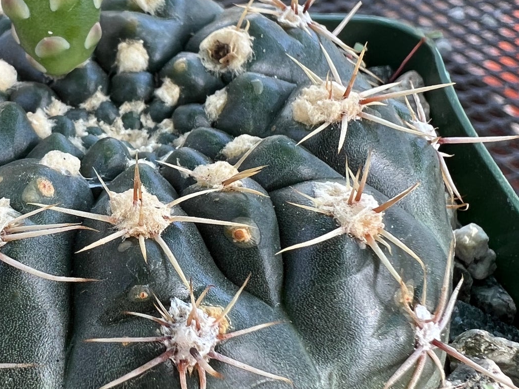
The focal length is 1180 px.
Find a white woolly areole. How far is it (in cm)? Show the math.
Location: (350, 213)
Edge pixels: (314, 185), (383, 233)
Apparent size = sqrt((383 - 314)^2 + (233 - 185)^2) = 84 px
Actual size: about 1.2 cm
Depth = focal length * actual size / apparent size = 1180 * 1.2 / 84 = 16.9 cm
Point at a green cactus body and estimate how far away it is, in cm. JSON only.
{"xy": [143, 277], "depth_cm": 16.1}
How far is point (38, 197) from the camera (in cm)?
16.9
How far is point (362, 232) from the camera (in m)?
0.17
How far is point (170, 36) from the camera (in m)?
0.20
